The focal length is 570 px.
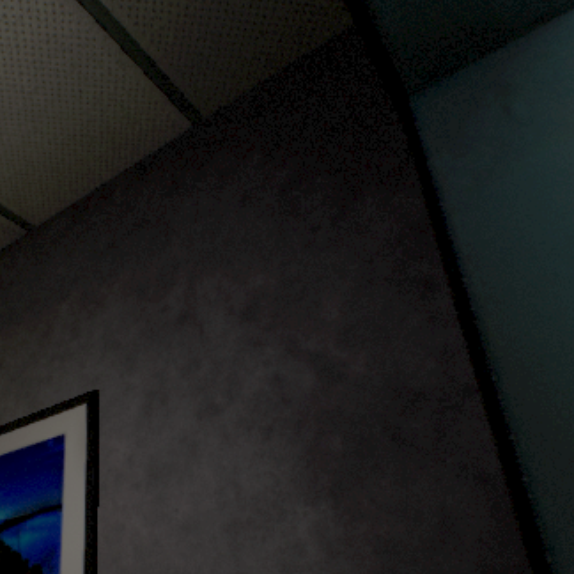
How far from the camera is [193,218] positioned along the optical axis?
6.99 ft

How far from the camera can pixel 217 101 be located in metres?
2.29

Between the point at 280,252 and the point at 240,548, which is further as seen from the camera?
the point at 280,252

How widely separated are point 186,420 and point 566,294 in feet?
4.39

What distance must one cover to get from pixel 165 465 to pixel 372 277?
0.85m

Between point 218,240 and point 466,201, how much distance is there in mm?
1384

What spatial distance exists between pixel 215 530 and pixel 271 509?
19 centimetres

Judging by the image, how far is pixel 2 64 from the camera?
6.51ft

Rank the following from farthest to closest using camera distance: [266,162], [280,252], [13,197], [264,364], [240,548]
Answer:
[13,197]
[266,162]
[280,252]
[264,364]
[240,548]

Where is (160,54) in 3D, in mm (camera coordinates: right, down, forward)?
(-460, -796, 2082)

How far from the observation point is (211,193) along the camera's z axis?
2.14 m

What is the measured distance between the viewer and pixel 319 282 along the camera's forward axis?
1.74 metres

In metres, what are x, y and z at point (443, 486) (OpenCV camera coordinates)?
(0.35, 0.47, 1.33)

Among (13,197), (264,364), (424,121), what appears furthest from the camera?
(13,197)

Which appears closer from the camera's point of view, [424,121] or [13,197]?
[424,121]

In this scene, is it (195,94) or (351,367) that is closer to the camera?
(351,367)

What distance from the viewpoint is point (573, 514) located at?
0.52 meters

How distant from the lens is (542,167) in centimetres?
69

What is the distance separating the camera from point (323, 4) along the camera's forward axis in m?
2.07

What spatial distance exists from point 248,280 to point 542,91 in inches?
48.4

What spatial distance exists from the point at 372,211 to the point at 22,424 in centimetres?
153

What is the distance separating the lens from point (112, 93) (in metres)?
2.16

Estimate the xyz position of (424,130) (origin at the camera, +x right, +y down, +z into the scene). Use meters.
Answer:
(0.16, -0.19, 0.79)
